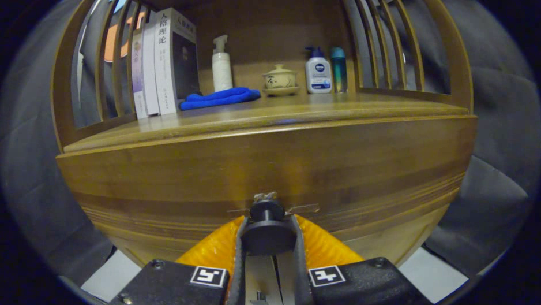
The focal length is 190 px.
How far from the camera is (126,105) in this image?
0.927 feet

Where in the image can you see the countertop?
[313, 111]

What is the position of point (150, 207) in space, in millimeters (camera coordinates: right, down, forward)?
(-118, 63, 147)

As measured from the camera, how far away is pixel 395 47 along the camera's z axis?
24.0cm

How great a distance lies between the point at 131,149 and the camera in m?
0.125

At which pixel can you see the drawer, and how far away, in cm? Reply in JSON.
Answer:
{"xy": [267, 178], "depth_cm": 14.2}

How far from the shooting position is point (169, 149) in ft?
0.419

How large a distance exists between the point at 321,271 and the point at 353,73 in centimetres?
52.2

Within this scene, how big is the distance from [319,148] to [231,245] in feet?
0.333

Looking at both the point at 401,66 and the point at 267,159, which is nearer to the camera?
the point at 267,159

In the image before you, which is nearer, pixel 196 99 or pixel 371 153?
pixel 371 153

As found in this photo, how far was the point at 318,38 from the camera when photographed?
1.305 feet

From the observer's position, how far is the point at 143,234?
0.517ft

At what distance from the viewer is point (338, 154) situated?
0.456 ft

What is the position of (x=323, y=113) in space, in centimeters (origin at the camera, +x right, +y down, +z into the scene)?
(4.1, -3.4, 13.7)

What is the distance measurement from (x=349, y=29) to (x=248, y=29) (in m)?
0.278

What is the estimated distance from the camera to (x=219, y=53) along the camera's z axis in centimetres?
36.8

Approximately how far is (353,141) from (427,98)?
22.0 centimetres
